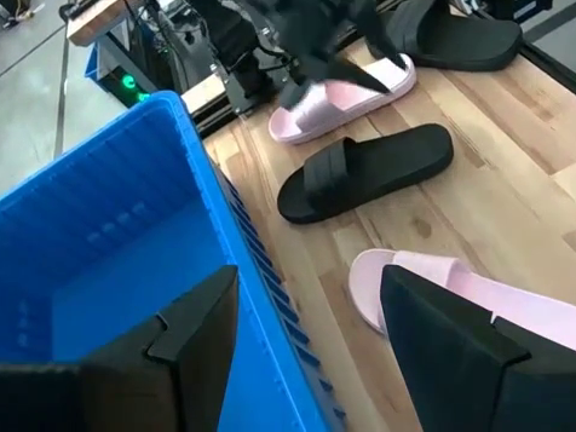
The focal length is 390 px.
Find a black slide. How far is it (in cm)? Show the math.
Position in the image: (353, 172)
Edge pixels: (277, 201), (448, 134)
Size in pixels = sqrt((448 - 277)^2 + (201 - 134)^2) = 184 px
Real size ≈ 25.4 cm
Depth = focal length * real size / size in pixels = 390 * 25.4 / 184 = 53.8 cm
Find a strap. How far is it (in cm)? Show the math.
Position in the image: (326, 173)
Edge pixels: (321, 207), (330, 146)
Size in pixels = sqrt((330 - 321)^2 + (207 - 146)^2) = 62 px
Real size ≈ 8.7 cm
Depth = focal length * real size / size in pixels = 390 * 8.7 / 62 = 54.7 cm
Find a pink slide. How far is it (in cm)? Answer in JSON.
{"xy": [554, 318], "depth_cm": 36.6}
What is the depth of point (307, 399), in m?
0.271
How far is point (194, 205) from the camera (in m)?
0.685
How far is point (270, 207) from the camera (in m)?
0.628
